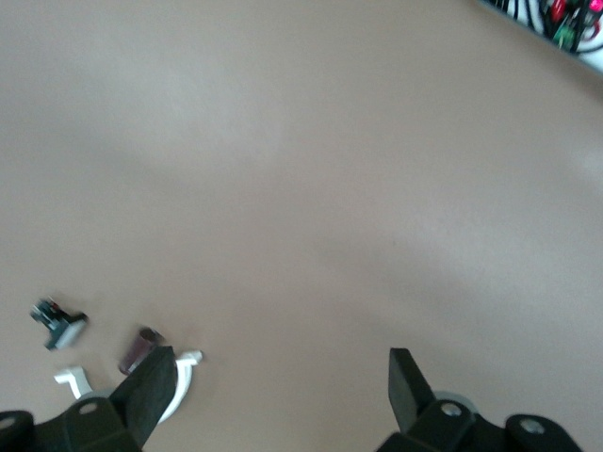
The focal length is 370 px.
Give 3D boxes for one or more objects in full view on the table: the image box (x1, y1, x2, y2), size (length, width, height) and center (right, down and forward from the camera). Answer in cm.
1. black metal connector: [30, 299, 88, 350]; [6.6, 4.7, 2.9]; [-33.1, 13.2, 48.8] cm

